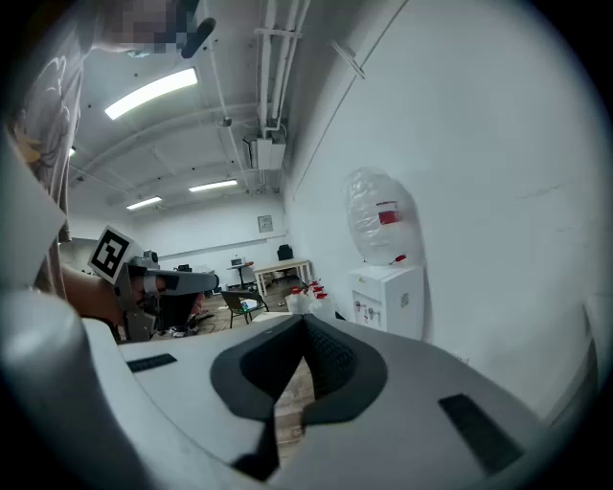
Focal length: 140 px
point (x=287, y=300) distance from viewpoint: 168.6 centimetres
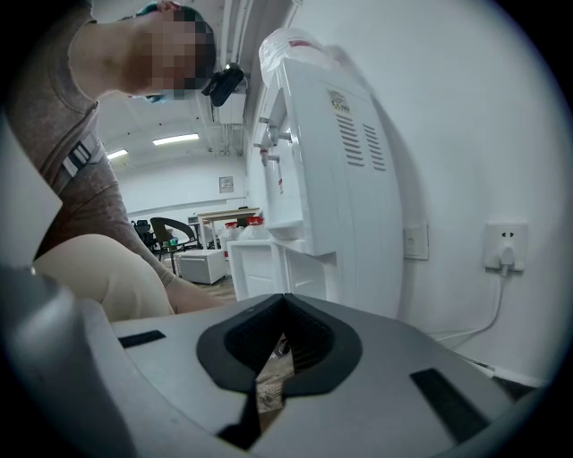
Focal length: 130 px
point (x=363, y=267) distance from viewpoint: 23.4 centimetres
